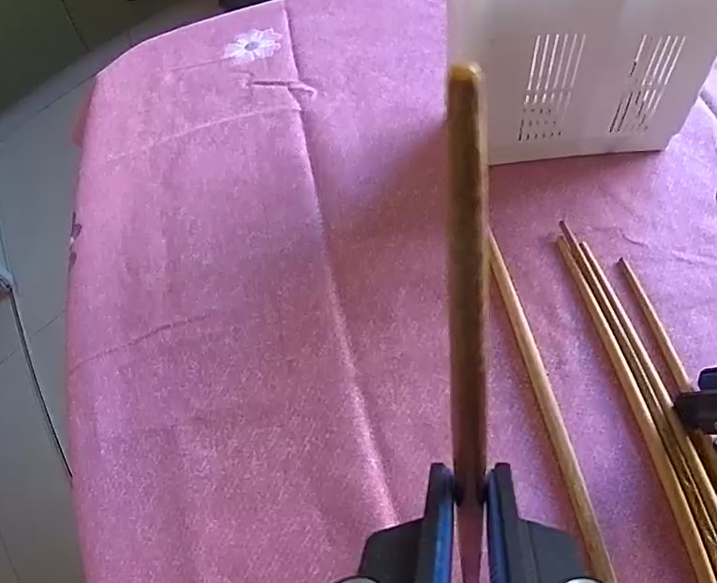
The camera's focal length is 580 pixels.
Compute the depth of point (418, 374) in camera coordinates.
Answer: 26.6cm.
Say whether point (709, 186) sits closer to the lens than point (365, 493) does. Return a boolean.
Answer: False
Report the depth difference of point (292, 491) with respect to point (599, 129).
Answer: -4.4cm.
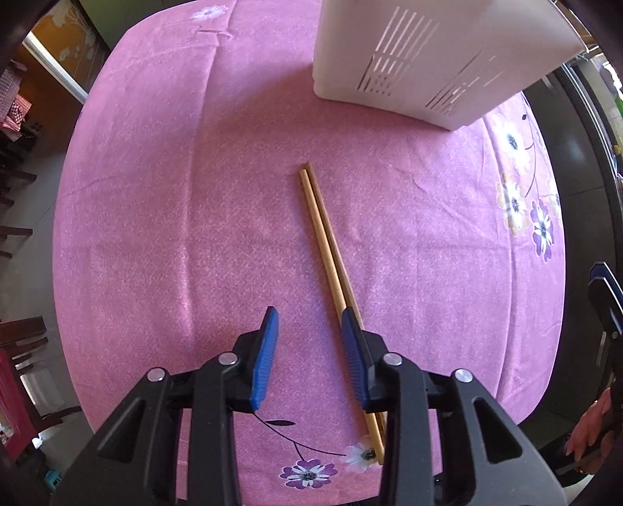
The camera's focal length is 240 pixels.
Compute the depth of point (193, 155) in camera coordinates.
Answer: 14.0cm.
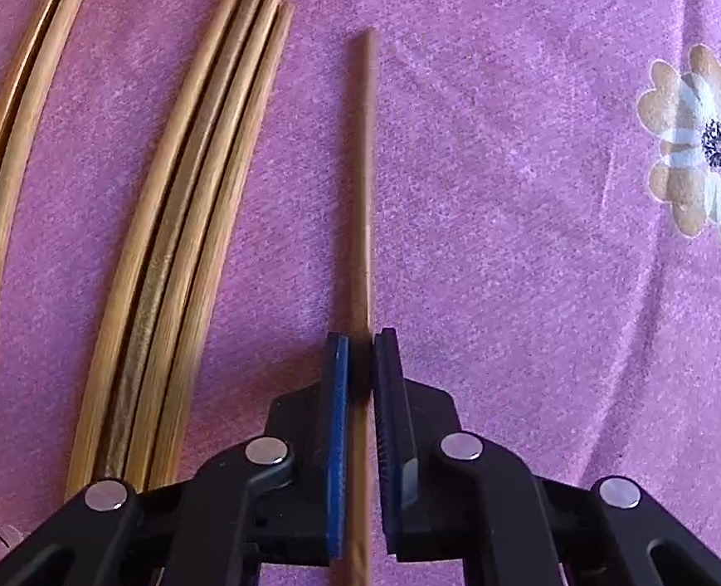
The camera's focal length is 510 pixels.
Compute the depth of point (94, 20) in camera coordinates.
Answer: 12.7cm.
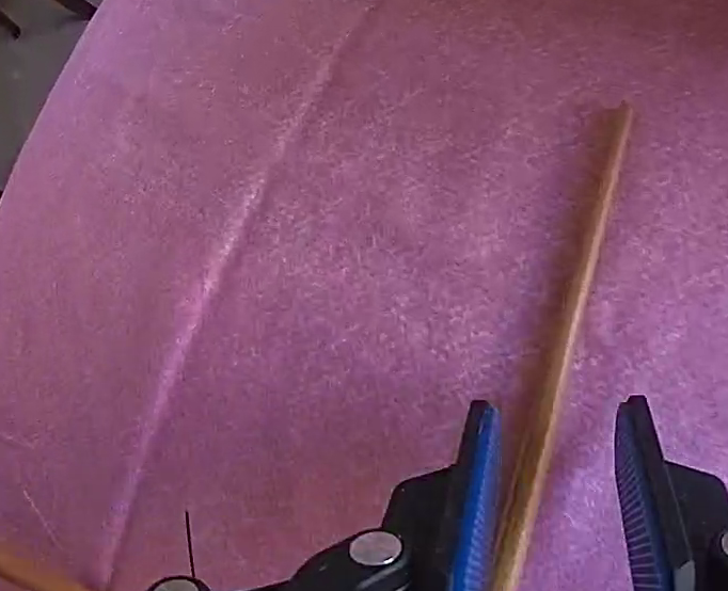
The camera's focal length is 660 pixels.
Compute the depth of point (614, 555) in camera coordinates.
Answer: 13.1cm.
